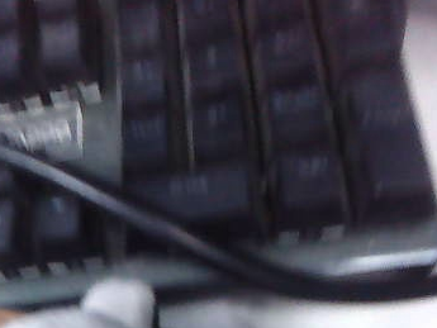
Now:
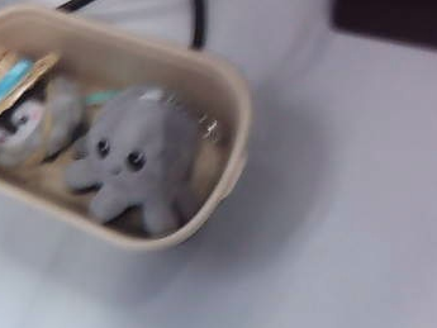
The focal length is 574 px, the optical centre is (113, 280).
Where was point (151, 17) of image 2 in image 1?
out of view
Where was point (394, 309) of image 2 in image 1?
out of view
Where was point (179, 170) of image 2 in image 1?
out of view
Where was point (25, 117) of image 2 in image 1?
out of view
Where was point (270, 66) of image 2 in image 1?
out of view
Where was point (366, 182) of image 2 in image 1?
out of view
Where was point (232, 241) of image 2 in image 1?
out of view
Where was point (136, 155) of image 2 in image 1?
out of view
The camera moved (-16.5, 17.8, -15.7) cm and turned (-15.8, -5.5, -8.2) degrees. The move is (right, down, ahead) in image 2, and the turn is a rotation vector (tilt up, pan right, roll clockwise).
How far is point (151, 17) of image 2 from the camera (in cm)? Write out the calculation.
Match in image 1: out of view, so can't triangulate
Depth ≈ 37.4 cm
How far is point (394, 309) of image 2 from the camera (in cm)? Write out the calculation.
Match in image 1: out of view, so can't triangulate
Depth ≈ 29.8 cm
